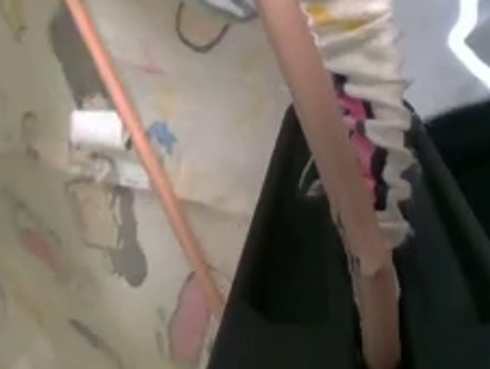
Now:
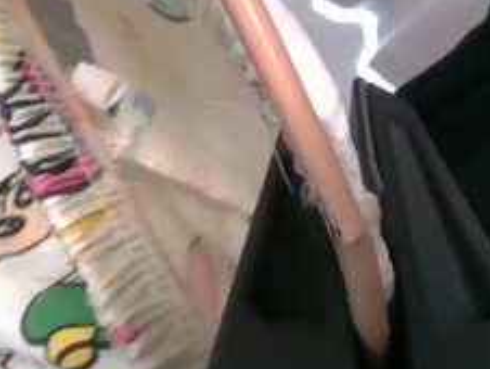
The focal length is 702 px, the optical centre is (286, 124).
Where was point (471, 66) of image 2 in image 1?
out of view
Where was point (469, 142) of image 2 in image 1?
out of view
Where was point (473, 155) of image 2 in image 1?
out of view
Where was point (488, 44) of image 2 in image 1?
out of view
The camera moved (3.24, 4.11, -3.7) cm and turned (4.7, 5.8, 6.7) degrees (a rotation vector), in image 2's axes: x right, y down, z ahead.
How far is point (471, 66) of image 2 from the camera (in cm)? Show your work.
Same point in image 1: out of view, so can't triangulate
Depth by eye ≈ 63.6 cm
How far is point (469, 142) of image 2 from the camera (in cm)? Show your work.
Same point in image 1: out of view, so can't triangulate
Depth by eye ≈ 57.9 cm
